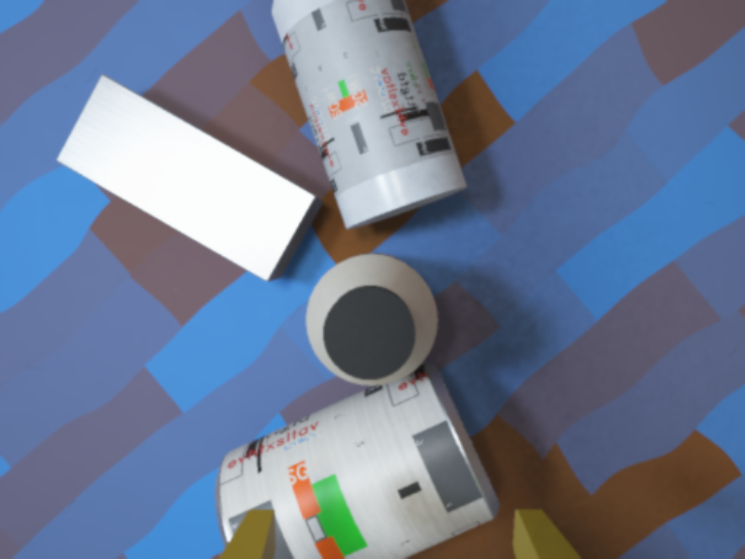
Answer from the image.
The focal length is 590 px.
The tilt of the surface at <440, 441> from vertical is 68°.
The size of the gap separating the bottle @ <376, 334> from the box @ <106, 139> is 2.3 centimetres.
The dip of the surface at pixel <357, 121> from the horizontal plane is 18°.
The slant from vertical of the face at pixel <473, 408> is 90°.
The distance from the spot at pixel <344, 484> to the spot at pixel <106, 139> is 18.5 centimetres.
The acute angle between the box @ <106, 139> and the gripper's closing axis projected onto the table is 29°.
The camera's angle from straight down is 3°.
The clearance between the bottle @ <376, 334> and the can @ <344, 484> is 0.8 centimetres.
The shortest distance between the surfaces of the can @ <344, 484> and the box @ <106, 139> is 6.4 centimetres.
